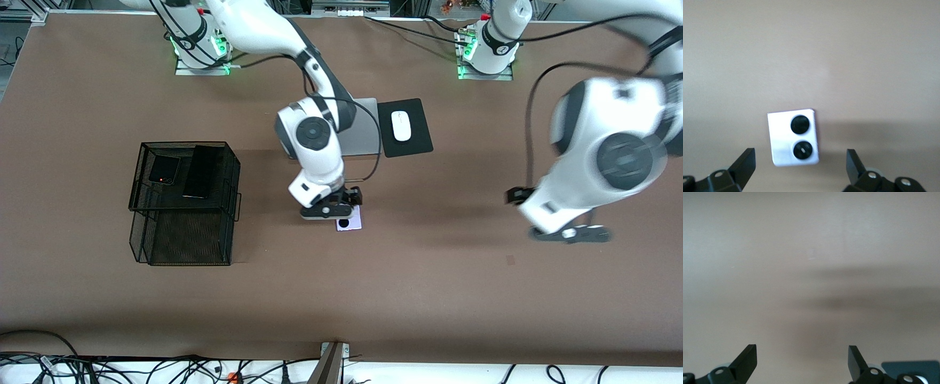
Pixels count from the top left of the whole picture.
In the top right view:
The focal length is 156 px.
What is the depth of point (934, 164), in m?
0.24
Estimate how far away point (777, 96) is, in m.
0.27
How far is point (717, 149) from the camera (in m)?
0.27
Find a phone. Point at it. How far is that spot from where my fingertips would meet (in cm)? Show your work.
Where the fingertips would meet: pixel (802, 153), depth: about 16.4 cm
Phone: pixel (793, 138), depth: about 24.2 cm
Ahead = object depth - fingertip depth = 24.2 - 16.4 = 7.8 cm
Right of the fingertips: about -1.9 cm
Down from the fingertips: about 0.5 cm
Straight-line distance = sqrt(ahead^2 + right^2 + down^2) = sqrt(7.8^2 + (-1.9)^2 + 0.5^2) = 8.0 cm
